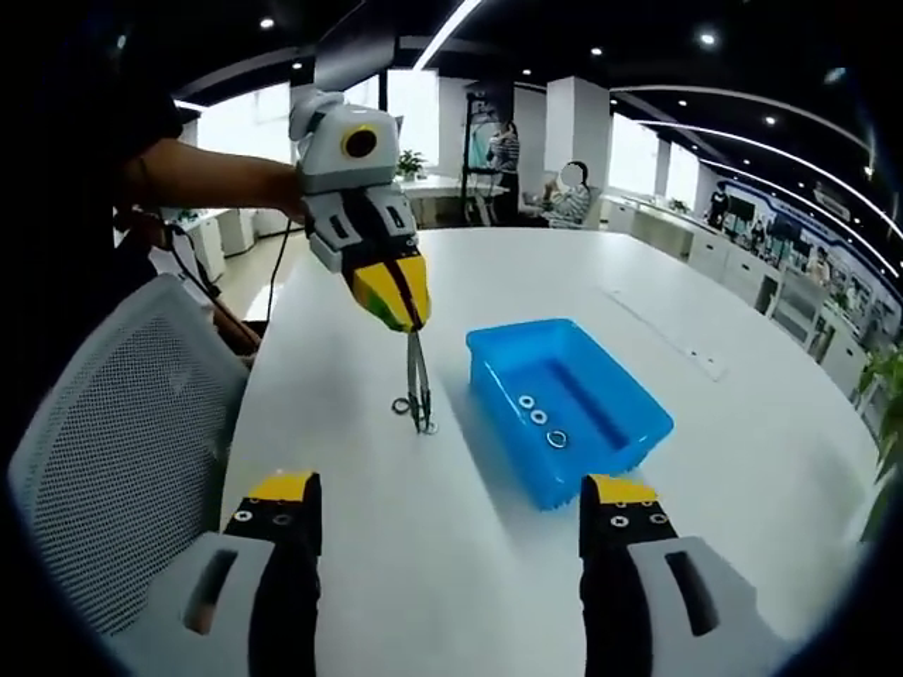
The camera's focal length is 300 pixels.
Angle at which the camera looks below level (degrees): 34 degrees
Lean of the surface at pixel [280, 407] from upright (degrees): 90 degrees
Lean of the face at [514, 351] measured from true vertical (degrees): 8 degrees
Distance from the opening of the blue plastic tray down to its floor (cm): 5 centimeters
